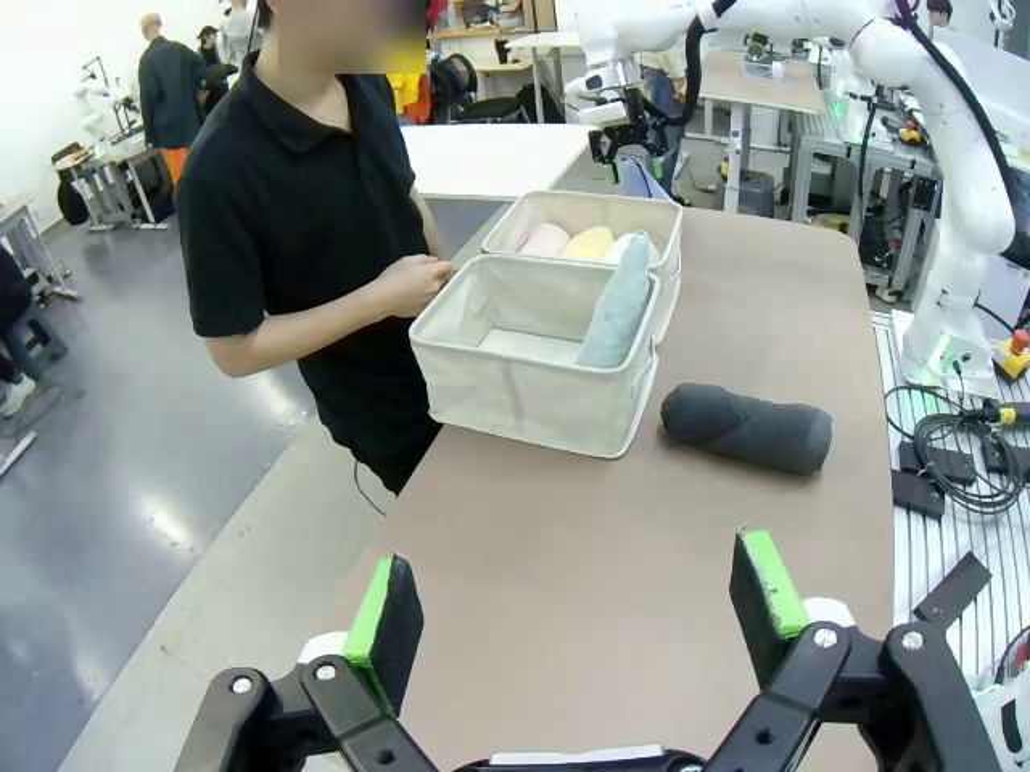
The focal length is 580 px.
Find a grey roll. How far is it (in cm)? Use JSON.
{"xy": [784, 438], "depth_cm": 62.6}
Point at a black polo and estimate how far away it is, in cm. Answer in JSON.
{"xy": [298, 209], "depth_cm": 67.1}
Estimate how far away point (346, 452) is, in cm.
197.9
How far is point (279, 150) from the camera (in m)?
0.631
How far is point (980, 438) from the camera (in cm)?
80.2
